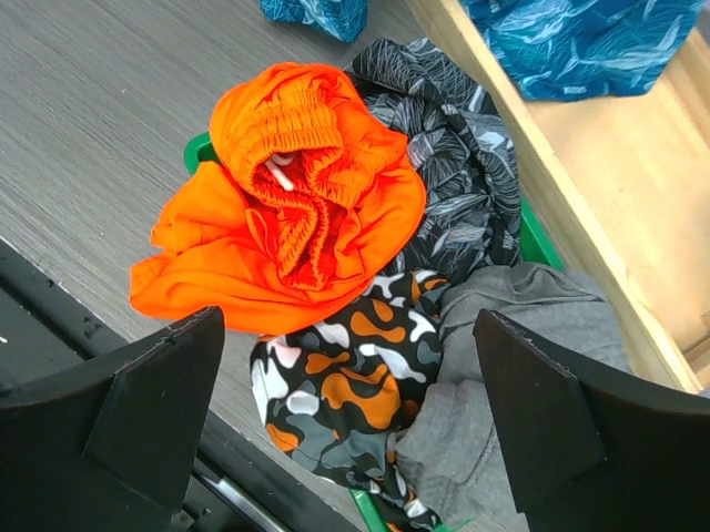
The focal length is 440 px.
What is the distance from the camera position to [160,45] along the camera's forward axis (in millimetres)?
431

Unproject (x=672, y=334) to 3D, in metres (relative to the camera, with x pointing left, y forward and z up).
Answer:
(-0.324, 0.441, -0.070)

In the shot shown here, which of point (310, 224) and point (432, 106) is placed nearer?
point (310, 224)

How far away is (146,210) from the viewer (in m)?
0.40

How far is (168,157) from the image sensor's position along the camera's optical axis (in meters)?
0.41

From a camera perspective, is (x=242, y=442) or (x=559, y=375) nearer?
(x=559, y=375)

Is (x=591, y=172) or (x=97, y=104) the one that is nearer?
(x=97, y=104)

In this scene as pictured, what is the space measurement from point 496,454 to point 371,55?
29.2 cm

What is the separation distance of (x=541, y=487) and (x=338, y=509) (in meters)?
0.33

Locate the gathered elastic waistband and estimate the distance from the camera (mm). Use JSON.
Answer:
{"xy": [283, 122], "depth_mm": 264}

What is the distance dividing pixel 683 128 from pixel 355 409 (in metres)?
0.49

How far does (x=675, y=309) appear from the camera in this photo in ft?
1.46

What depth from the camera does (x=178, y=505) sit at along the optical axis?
0.11 metres

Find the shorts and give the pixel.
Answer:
(294,211)

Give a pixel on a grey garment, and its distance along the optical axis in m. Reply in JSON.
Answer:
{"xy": [453, 427], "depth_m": 0.266}

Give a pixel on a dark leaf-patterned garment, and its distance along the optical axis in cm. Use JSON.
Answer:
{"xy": [444, 166], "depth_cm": 34.0}

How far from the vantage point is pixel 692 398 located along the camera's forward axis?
0.07 meters

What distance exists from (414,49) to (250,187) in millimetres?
196

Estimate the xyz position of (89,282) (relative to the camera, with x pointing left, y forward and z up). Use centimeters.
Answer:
(24.0, 38.6, -1.5)

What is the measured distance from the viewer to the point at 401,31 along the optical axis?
0.47 meters

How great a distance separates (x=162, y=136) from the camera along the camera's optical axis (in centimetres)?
41.6
